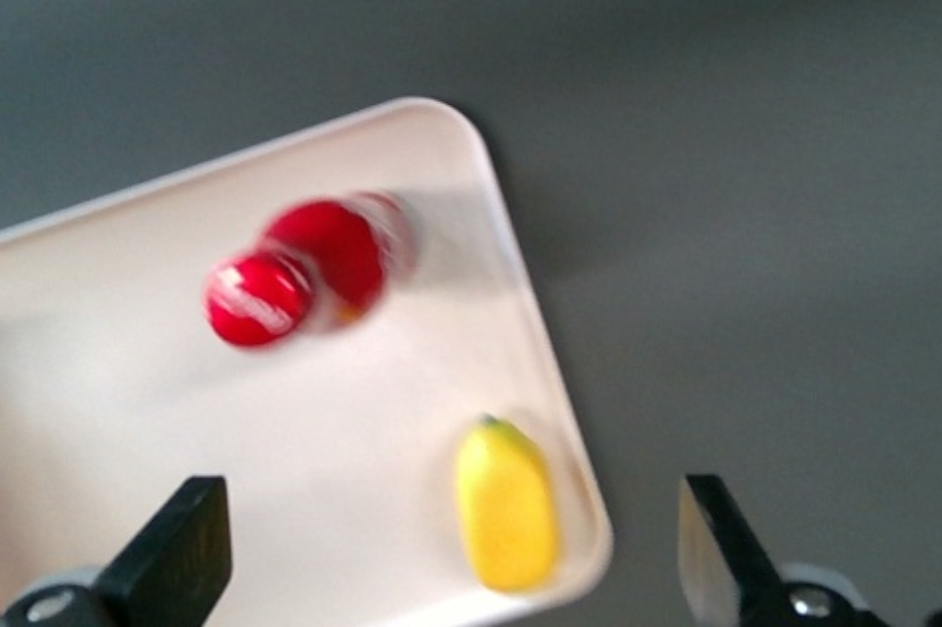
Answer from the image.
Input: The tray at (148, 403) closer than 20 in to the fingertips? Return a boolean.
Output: true
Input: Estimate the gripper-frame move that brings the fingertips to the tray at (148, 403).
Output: 6.6 in left, 2.6 in down and 9.0 in forward
